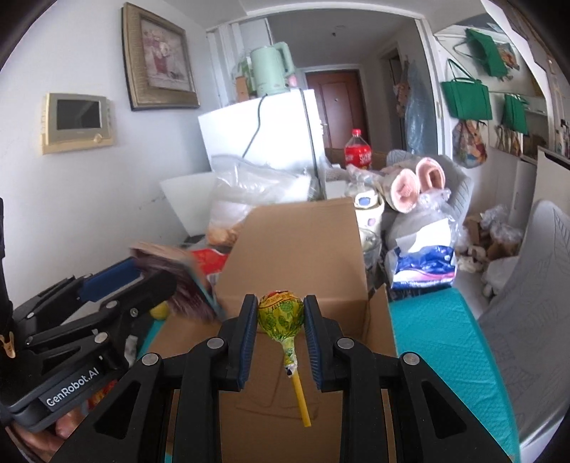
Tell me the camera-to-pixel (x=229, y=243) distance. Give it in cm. The camera is 47.8 centimeters from pixel (x=229, y=243).
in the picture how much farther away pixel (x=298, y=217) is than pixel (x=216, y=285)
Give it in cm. 9.7 centimeters.
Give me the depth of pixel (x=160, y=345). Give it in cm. 22.0 centimeters.
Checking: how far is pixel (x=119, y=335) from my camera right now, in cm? Estimated at 6.9 centimeters.
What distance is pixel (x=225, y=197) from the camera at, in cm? 45.3 centimeters.
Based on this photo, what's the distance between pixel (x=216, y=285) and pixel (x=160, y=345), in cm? roughly 13.5 centimeters
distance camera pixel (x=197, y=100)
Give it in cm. The depth is 85.0 centimeters.
